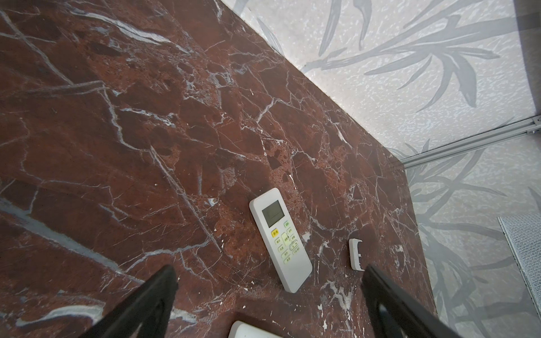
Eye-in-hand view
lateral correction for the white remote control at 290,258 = Right.
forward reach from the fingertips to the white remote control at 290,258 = 5 inches.
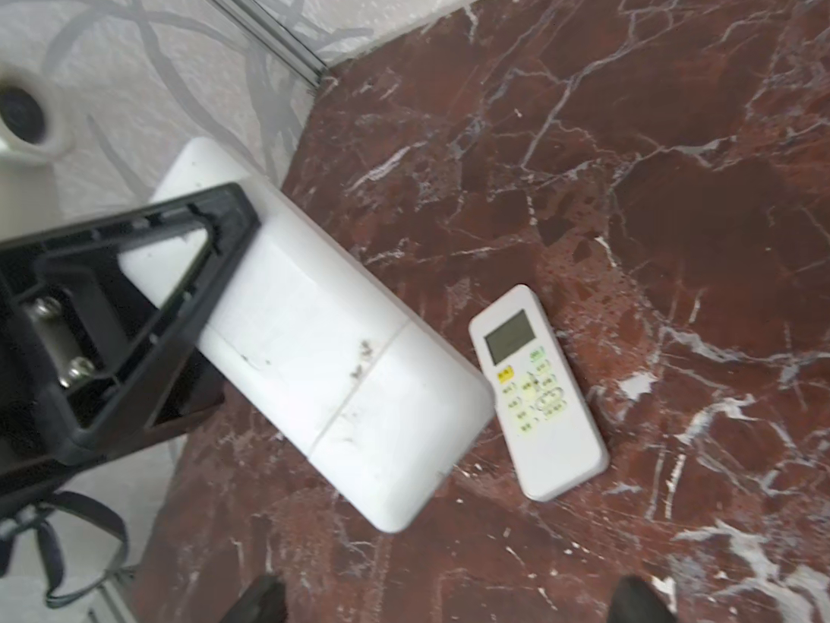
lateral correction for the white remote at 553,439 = Right.
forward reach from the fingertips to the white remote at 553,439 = 7 inches.
